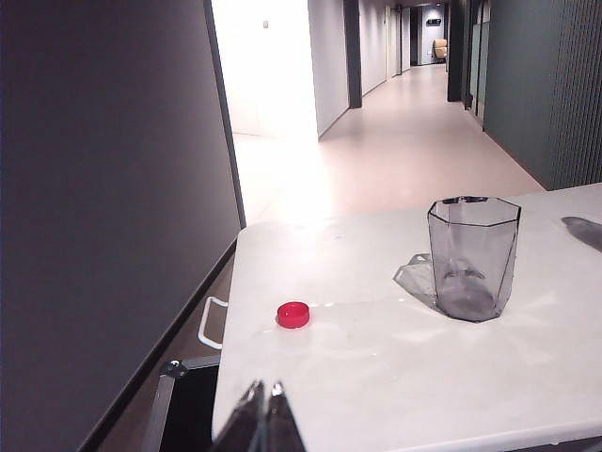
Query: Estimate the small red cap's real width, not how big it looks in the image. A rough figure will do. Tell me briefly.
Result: roughly 3cm
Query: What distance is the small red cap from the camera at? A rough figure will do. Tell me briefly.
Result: 44cm from the camera.
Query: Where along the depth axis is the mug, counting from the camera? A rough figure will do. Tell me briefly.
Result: I'd estimate 39cm.
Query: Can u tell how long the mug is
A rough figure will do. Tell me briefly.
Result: I'd put the mug at 12cm.
